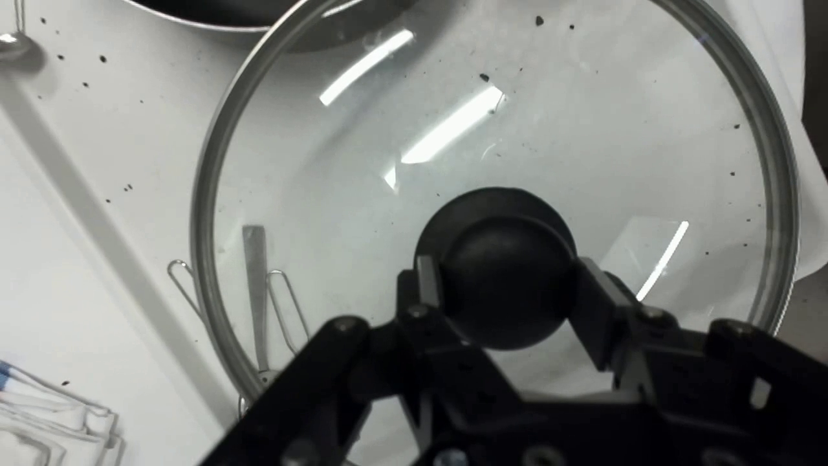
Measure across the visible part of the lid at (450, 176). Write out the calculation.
Physical span ≈ 25.2 cm
Edges: (192, 211), (786, 132)
Apparent span = sqrt((786 - 192)^2 + (211 - 132)^2) = 599 px
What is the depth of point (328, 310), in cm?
36.4
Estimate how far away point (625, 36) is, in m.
0.32
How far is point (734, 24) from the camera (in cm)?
30.0
